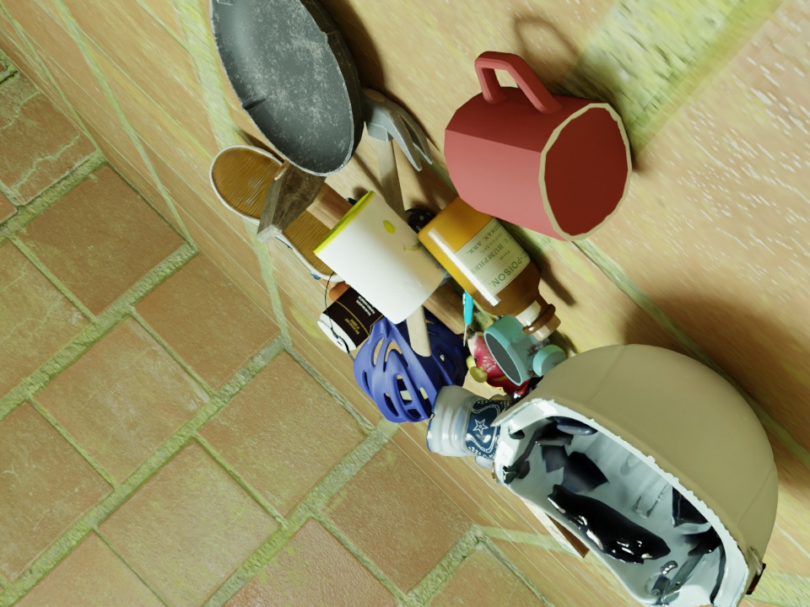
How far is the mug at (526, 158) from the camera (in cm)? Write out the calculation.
Opposite edges: (453, 113), (627, 189)
Real size ≈ 12.4 cm
Size in the image = sqrt((627 - 453)^2 + (189 - 113)^2) = 190 px
Focal length ≈ 770 px
Distance = focal length * real size / size in the image = 770 * 12.4 / 190 = 50.3 cm
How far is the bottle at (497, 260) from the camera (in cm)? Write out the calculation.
Opposite edges: (440, 211), (553, 332)
Real size ≈ 15.8 cm
Size in the image = sqrt((553 - 440)^2 + (332 - 211)^2) = 166 px
Distance = focal length * real size / size in the image = 770 * 15.8 / 166 = 73.3 cm
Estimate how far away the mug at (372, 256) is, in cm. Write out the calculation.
Opposite edges: (340, 218), (427, 299)
Real size ≈ 11.5 cm
Size in the image = sqrt((427 - 340)^2 + (299 - 218)^2) = 119 px
Distance = focal length * real size / size in the image = 770 * 11.5 / 119 = 74.4 cm
